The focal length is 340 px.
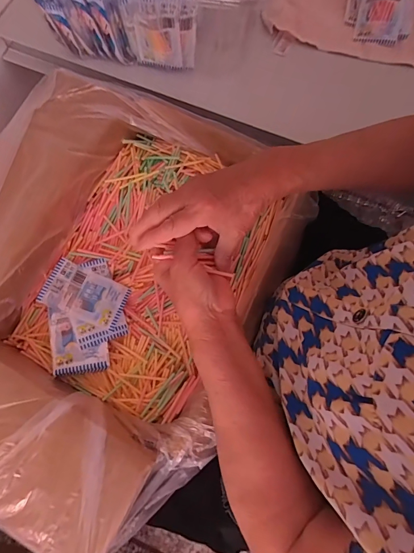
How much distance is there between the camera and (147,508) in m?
0.351

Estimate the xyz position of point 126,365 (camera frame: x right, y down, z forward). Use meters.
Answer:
(-0.107, 0.117, 0.448)

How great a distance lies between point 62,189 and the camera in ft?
1.396

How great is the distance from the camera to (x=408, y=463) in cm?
20.8

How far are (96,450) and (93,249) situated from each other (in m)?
0.259

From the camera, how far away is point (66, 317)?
43.1 cm

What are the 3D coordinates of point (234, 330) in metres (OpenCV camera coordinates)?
(0.027, 0.053, 0.339)

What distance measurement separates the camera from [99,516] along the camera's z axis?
327mm

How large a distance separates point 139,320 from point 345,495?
12.06 inches

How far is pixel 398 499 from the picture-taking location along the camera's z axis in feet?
0.719

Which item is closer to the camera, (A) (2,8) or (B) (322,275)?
(B) (322,275)

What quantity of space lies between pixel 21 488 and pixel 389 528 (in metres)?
0.313

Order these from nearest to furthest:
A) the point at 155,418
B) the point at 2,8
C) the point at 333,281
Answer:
the point at 333,281 → the point at 155,418 → the point at 2,8

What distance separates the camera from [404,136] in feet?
1.147

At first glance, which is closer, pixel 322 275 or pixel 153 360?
pixel 322 275

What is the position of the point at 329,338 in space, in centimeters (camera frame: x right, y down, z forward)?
(11.5, 5.8, 32.8)

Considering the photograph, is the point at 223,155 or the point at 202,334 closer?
the point at 202,334

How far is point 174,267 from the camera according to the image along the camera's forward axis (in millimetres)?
334

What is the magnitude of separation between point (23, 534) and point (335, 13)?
2.637 feet

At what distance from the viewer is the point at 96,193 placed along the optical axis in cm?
50.6

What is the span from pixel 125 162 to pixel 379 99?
1.508 ft

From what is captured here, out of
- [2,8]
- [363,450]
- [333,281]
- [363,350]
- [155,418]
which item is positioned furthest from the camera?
[2,8]

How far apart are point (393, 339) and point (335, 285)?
11.5cm
